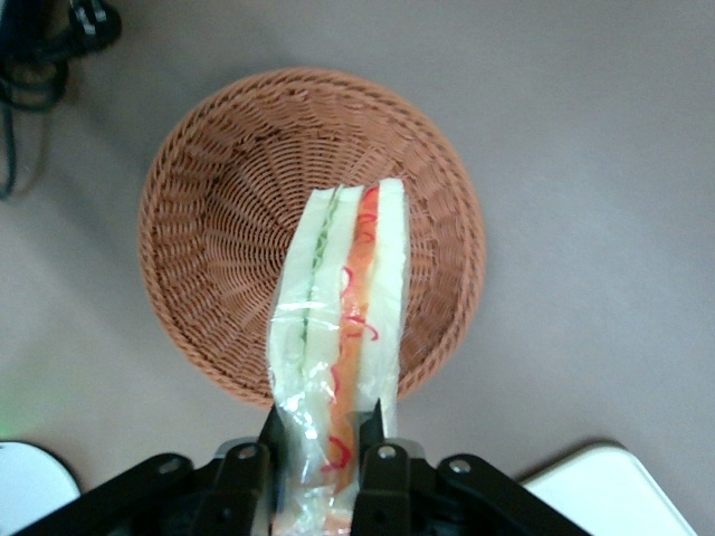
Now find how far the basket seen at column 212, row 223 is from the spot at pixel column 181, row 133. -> 9.0 cm.
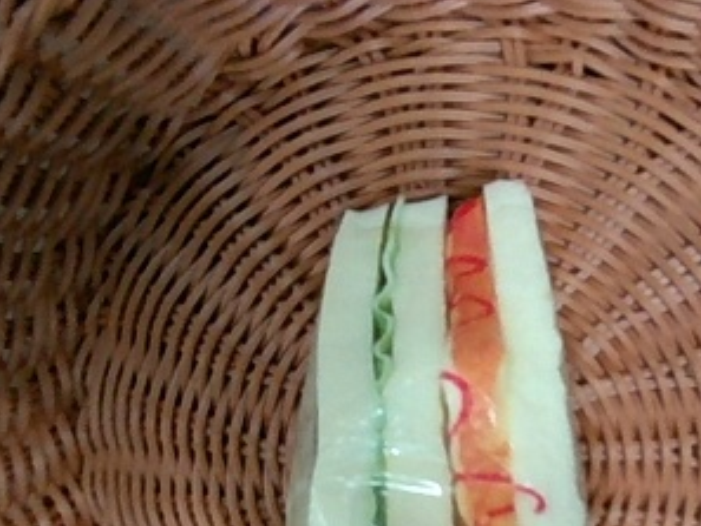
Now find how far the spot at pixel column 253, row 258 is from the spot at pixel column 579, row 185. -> 8.6 cm.
